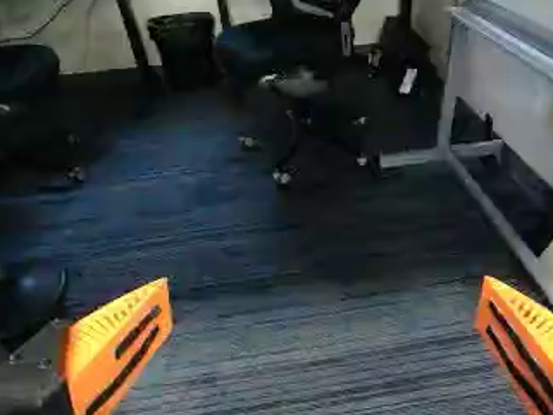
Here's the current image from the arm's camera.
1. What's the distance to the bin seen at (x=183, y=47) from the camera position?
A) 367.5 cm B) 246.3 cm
B) 246.3 cm
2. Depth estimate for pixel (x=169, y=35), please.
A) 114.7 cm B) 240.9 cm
B) 240.9 cm
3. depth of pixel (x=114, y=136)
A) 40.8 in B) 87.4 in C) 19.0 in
B) 87.4 in
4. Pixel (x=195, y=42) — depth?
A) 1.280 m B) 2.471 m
B) 2.471 m
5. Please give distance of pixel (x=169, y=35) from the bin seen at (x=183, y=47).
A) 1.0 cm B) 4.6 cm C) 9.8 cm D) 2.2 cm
C) 9.8 cm
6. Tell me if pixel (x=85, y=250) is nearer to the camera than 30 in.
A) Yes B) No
B) No
